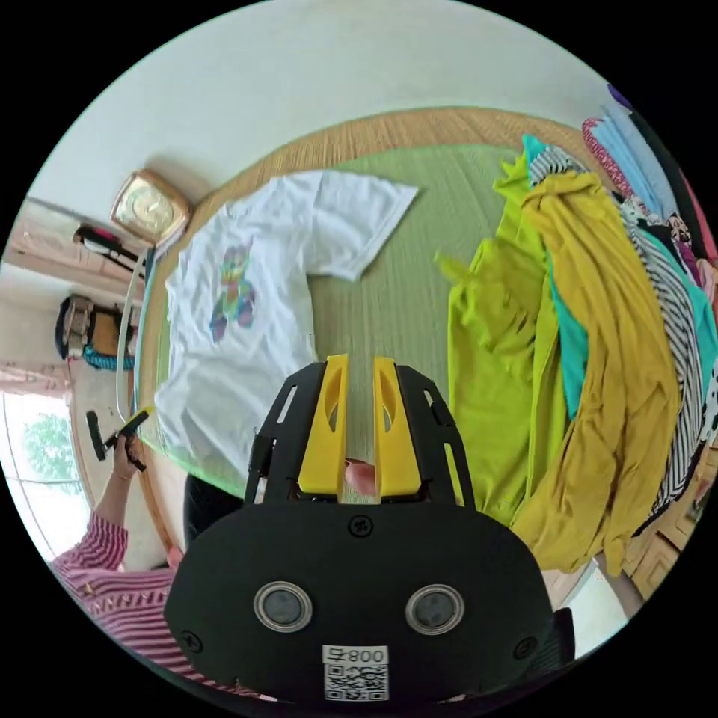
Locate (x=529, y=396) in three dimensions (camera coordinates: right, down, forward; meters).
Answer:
(0.231, 0.046, 0.232)

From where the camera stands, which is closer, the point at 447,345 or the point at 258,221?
the point at 447,345

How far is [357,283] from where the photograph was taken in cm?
33.9

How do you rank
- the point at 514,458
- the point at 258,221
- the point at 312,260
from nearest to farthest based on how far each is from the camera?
the point at 514,458 < the point at 312,260 < the point at 258,221

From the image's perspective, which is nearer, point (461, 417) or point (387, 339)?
point (461, 417)

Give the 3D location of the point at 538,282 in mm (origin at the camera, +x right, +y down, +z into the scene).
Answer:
(269, -122, 236)

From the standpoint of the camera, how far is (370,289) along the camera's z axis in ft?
1.083

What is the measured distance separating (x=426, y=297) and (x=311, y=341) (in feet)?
0.647

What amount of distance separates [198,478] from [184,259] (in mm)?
769

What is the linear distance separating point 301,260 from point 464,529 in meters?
0.449

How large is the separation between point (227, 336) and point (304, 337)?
0.220 m

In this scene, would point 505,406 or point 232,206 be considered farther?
point 232,206

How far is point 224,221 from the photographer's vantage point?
19.75 inches

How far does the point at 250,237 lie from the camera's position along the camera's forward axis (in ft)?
1.457

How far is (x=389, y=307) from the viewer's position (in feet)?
1.039

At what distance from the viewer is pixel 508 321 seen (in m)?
0.224

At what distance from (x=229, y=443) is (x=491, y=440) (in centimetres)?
48.3

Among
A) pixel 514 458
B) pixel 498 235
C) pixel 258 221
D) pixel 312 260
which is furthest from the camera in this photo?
pixel 258 221

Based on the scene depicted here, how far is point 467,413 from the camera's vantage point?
0.260 meters

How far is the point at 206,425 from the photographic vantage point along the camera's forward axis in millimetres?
408

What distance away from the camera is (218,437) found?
0.392 metres

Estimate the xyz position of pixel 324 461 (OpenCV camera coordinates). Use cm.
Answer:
(-1.3, 3.3, 6.5)

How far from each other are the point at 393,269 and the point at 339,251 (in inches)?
4.49
